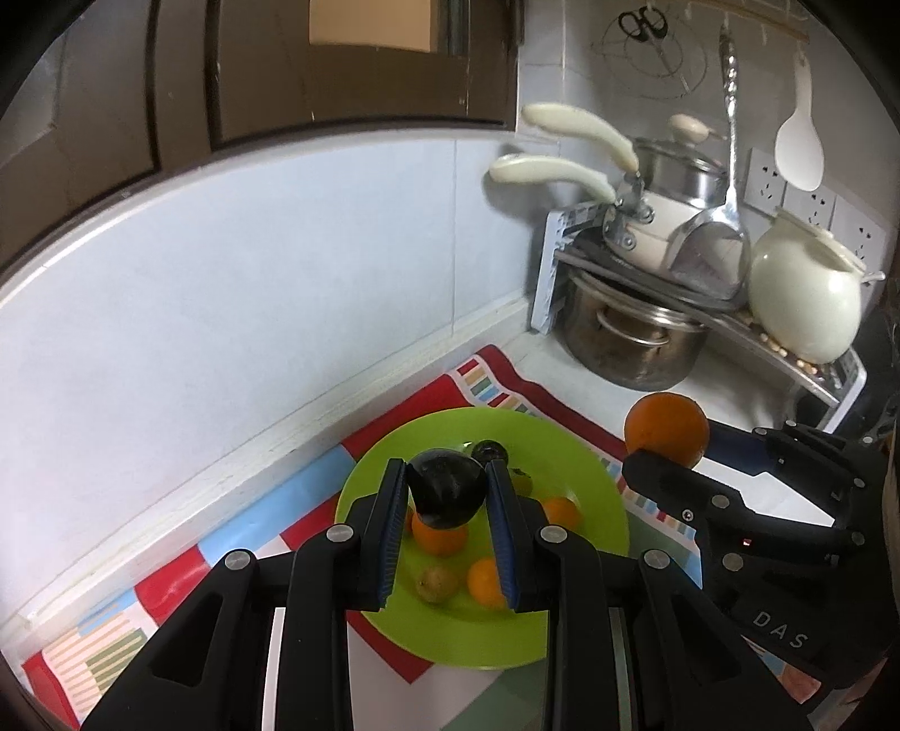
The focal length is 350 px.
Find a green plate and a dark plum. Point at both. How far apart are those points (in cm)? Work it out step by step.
Green plate: pixel (585, 450), depth ≈ 28.1 cm
Dark plum: pixel (444, 486), depth ≈ 10.6 cm
Offset across the image ≈ 12.5 cm
Depth offset = 28.1 - 10.6 = 17.5 cm
Straight-line distance = √(offset across the image² + depth offset²) = √(12.5² + 17.5²) = 21.5 cm
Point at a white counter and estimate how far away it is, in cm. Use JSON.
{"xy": [568, 366], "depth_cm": 40.3}
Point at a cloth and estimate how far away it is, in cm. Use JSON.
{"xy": [180, 573], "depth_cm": 18.3}
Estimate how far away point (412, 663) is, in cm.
17.1
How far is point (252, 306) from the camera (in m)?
0.192
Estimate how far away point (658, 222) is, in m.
0.274
